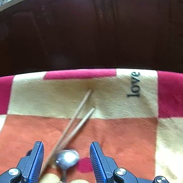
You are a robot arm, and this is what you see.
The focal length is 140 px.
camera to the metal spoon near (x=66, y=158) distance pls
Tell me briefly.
Roughly 0.208 m from the viewpoint.
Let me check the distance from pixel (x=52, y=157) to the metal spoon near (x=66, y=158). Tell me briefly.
My estimate is 0.027 m.
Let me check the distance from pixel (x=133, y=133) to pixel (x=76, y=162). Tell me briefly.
About 0.111 m, straight-line.
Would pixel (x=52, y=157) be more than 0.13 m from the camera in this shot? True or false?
True
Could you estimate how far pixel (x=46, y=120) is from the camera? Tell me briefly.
0.270 m, roughly.
